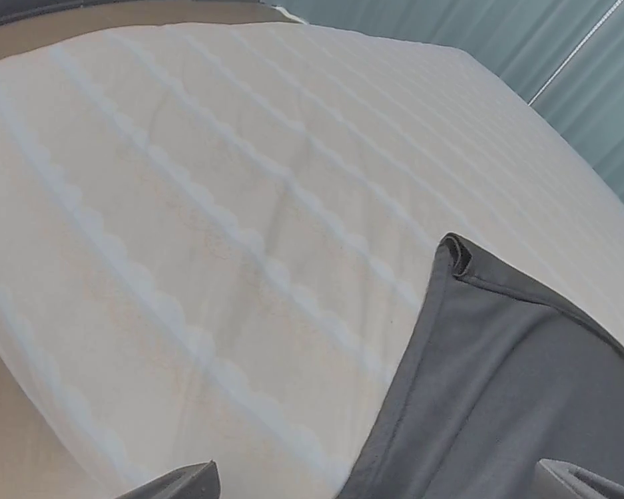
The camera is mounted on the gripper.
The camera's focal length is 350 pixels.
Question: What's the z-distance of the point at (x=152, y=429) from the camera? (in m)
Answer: It's 0.166 m away.

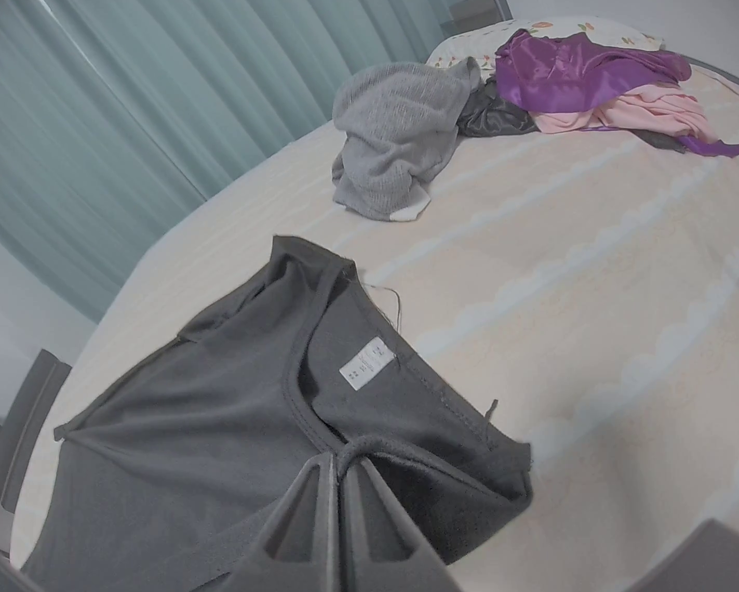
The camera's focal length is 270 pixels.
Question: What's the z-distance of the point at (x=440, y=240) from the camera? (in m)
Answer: It's 0.213 m away.

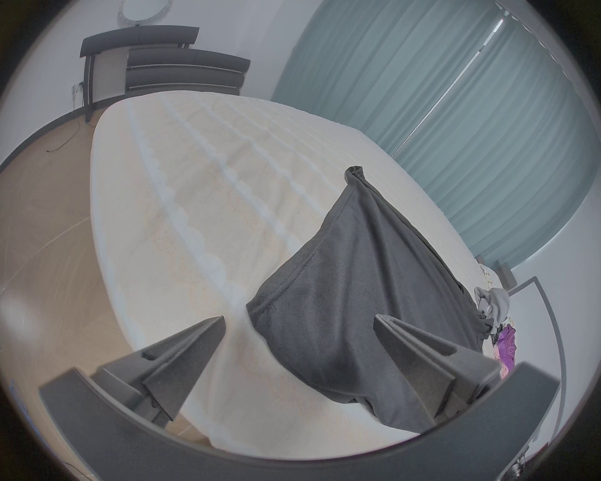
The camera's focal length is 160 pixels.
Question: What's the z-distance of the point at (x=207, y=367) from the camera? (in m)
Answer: It's 0.077 m away.

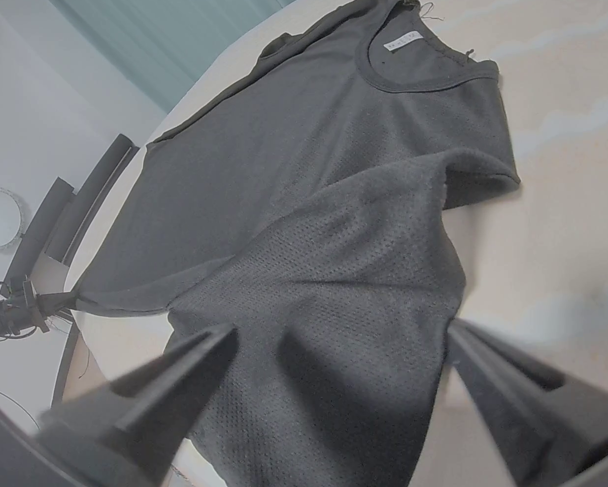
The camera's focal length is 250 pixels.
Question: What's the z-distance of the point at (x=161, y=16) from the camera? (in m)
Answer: It's 1.276 m away.

